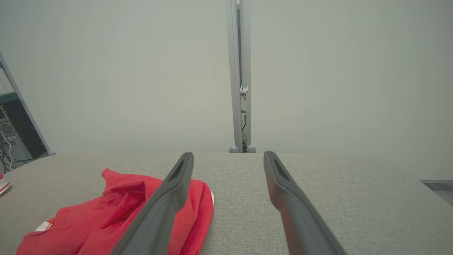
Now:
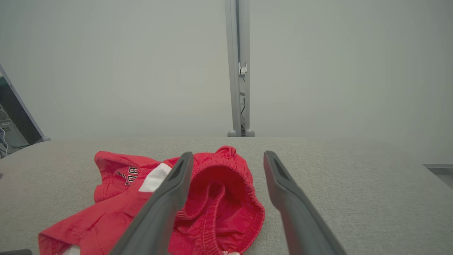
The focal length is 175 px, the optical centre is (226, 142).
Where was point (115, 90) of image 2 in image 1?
[122, 107]
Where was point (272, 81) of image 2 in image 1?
[272, 100]
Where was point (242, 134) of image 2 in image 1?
[244, 150]
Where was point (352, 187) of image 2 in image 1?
[350, 201]
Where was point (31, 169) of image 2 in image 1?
[40, 182]
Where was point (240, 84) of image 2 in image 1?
[242, 102]
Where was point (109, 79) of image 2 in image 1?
[117, 97]
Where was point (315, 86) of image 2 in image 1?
[313, 104]
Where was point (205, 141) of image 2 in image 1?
[208, 157]
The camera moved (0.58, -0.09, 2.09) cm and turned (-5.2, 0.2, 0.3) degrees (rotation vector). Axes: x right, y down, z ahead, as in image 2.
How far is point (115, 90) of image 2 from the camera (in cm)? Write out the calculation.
Same point in image 1: (122, 107)
Lens distortion: small
Without the rotation = (122, 107) rotated by (5.2, -0.2, -0.3) degrees = (119, 91)
Shift in x = 119 - 115 = 4 px, too small to triangulate
Estimated depth ~ 70.5 cm
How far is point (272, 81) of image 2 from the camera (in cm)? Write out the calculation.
Same point in image 1: (272, 100)
Lens distortion: small
Without the rotation = (272, 100) rotated by (5.2, -0.2, -0.3) degrees = (272, 83)
Shift in y = 83 - 81 = 2 px, too small to triangulate
Estimated depth ~ 63.2 cm
